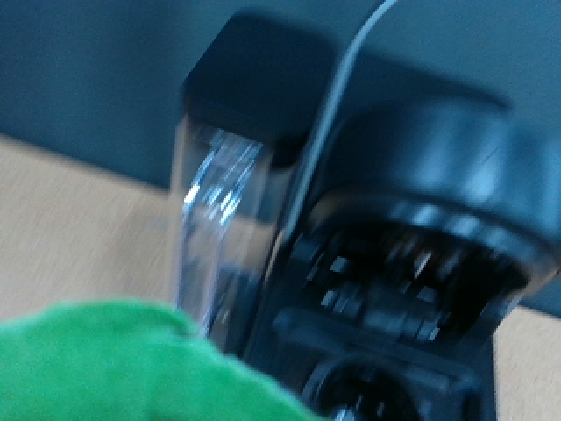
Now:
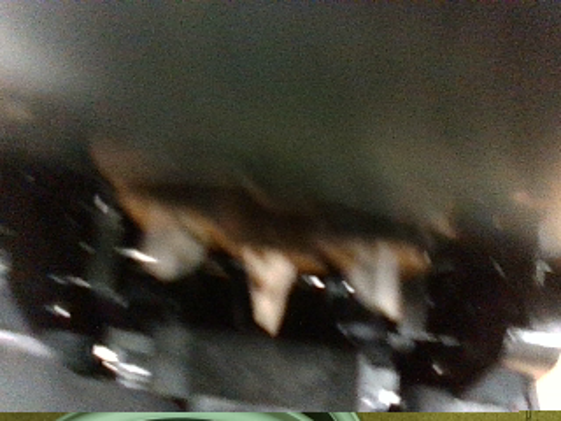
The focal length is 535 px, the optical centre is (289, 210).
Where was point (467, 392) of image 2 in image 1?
[467, 333]
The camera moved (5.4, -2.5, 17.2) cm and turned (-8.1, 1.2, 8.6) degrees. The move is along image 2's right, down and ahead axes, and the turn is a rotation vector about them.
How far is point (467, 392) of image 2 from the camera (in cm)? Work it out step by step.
In image 1: (467, 333)
Lens distortion: small
Corrected for the turn = (467, 333) rotated by (8.1, -1.2, -8.6) degrees = (462, 229)
Shift in y = 229 - 392 = -163 px
Pixels from centre = 229 - 210 = 19 px
Depth = (focal length × move down - pixels from centre × move ahead) / shift = (535 × (-2.5) - 19 × 17.2) / (-163) = (-1337.5 - 326.8) / (-163) = -1664.3 / (-163) = 10.2 cm
